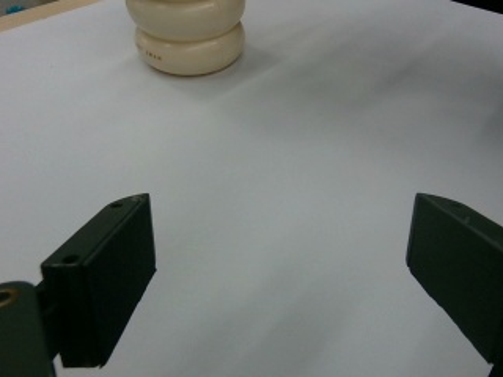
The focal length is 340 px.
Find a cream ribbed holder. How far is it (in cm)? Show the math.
Position in the image: (189, 35)
Edges: (135, 37), (244, 37)
Span in pixels = 244 − 135 = 109 px
True span ≈ 9.8 cm
Distance = focal length × true span / span in pixels = 340 × 9.8 / 109 = 30.6 cm
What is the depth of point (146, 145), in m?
0.256
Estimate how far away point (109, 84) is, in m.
0.307
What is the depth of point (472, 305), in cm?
7.8
